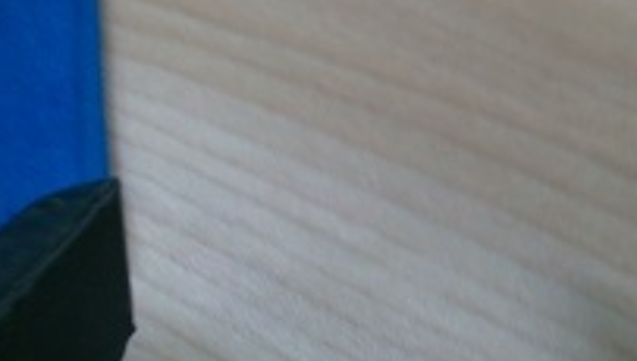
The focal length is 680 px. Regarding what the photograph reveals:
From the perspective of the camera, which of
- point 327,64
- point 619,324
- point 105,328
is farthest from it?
point 327,64

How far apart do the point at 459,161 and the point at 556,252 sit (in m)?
0.025

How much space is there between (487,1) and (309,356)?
3.41 inches

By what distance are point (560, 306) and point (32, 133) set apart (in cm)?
10.5

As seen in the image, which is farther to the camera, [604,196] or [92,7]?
[92,7]

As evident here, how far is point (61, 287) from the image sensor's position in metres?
0.074

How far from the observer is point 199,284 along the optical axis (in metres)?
0.121

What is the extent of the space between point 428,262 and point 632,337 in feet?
0.118

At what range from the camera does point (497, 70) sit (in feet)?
0.459

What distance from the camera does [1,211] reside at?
12.6 cm

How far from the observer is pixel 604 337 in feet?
0.369

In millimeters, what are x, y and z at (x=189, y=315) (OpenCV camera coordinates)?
(-22, 23, 119)

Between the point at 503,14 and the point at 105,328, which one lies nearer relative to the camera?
the point at 105,328

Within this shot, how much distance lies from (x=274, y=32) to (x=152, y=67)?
0.088ft

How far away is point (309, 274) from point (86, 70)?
6.6 cm

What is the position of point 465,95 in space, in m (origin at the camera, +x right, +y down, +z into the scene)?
(0.030, -0.017, 0.137)

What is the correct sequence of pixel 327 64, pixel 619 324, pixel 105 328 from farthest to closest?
pixel 327 64 → pixel 619 324 → pixel 105 328

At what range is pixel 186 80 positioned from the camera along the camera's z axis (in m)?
0.143

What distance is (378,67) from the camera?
0.465ft

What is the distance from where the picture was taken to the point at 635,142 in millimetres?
130

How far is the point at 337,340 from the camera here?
4.53 inches

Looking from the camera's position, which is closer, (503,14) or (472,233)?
(472,233)

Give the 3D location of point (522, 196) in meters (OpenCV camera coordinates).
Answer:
(0.038, 0.003, 0.126)
